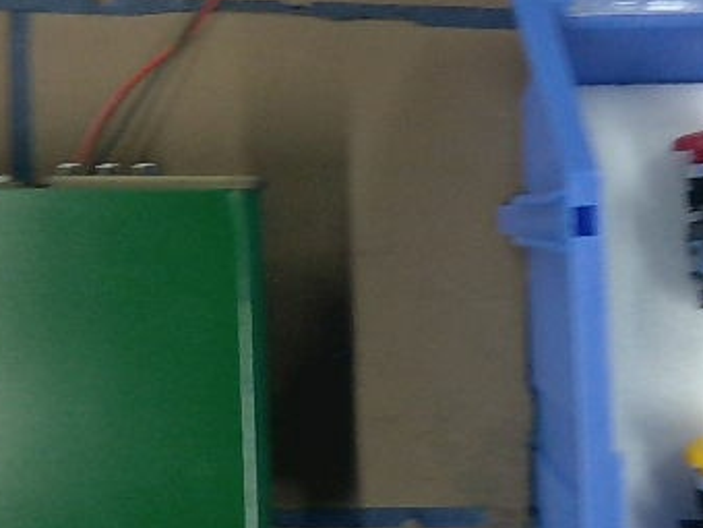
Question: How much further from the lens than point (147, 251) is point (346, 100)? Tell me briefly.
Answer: Seen from the camera, point (346, 100) lies further off than point (147, 251) by about 8.2 cm.

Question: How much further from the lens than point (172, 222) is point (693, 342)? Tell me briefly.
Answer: Seen from the camera, point (693, 342) lies further off than point (172, 222) by about 6.3 cm.

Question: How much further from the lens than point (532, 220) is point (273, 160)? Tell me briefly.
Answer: Seen from the camera, point (273, 160) lies further off than point (532, 220) by about 6.7 cm.

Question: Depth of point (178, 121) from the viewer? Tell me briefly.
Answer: Point (178, 121) is at a depth of 45.6 cm.

